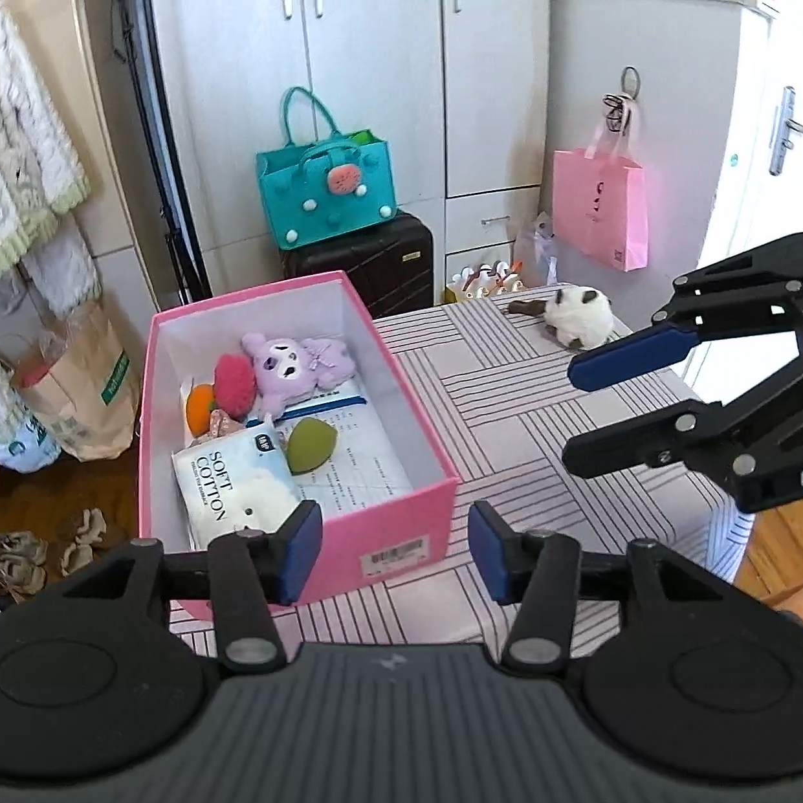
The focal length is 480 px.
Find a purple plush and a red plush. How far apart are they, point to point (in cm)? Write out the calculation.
Purple plush: pixel (292, 369), depth ≈ 46.8 cm
Red plush: pixel (234, 378), depth ≈ 44.2 cm
Offset across the image ≈ 5.2 cm
Depth offset = 46.8 - 44.2 = 2.6 cm
Straight-line distance = √(offset across the image² + depth offset²) = √(5.2² + 2.6²) = 5.8 cm
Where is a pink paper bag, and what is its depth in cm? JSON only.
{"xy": [598, 191], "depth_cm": 105.1}
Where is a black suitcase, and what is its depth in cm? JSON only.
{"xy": [389, 261], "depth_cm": 109.8}
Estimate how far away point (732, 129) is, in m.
0.662
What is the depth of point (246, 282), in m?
1.233
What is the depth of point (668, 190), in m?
0.892
